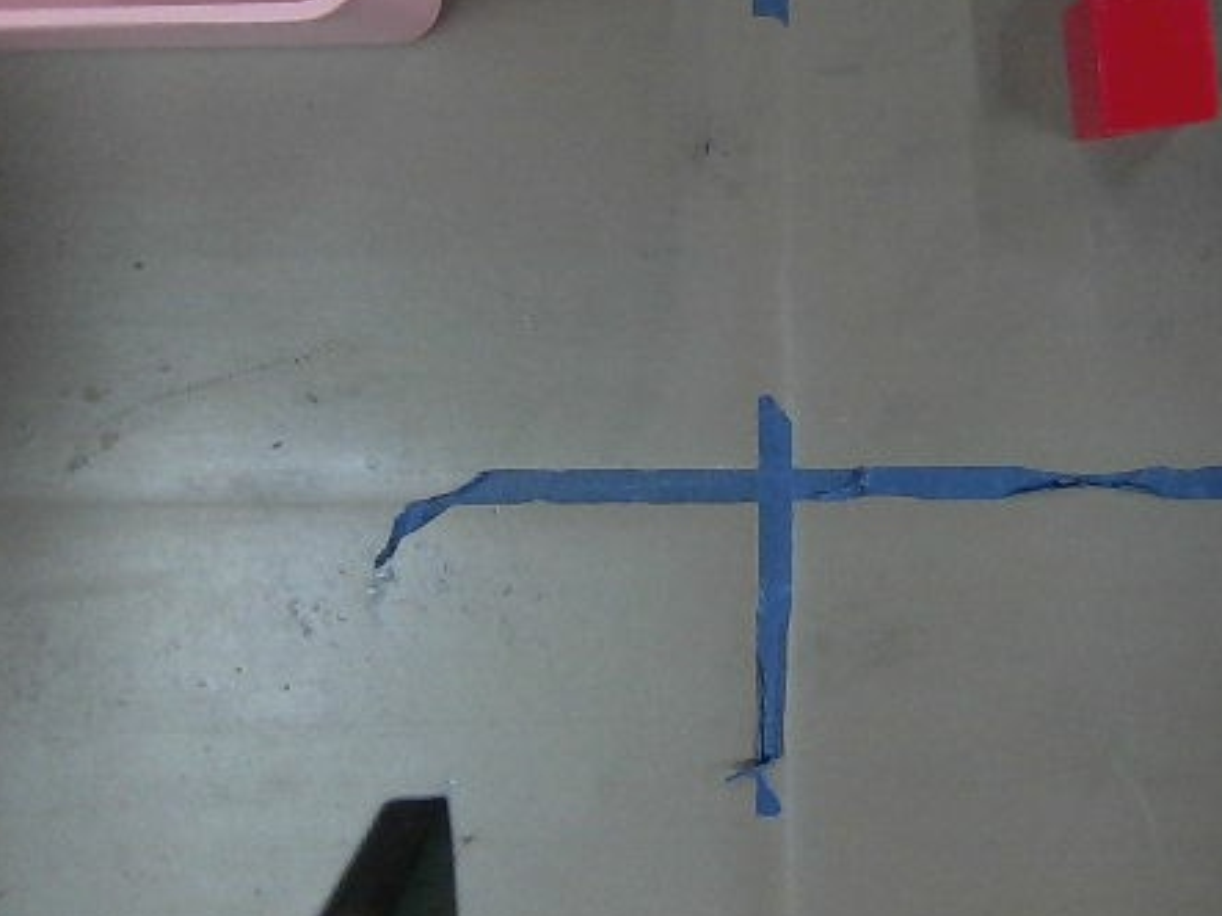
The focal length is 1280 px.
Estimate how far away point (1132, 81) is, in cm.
33.0
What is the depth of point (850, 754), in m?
0.387
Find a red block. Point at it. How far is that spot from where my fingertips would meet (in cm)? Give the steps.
Where the fingertips would meet: pixel (836, 820), depth ≈ 16.0 cm
Red block: pixel (1140, 28), depth ≈ 32.9 cm
Forward = object depth - fingertip depth = 32.9 - 16.0 = 16.9 cm
Right of the fingertips ≈ 9.0 cm
Down from the fingertips ≈ -14.2 cm
Straight-line distance = sqrt(forward^2 + right^2 + down^2) = sqrt(16.9^2 + 9.0^2 + (-14.2)^2) = 23.8 cm
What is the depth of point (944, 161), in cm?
36.6
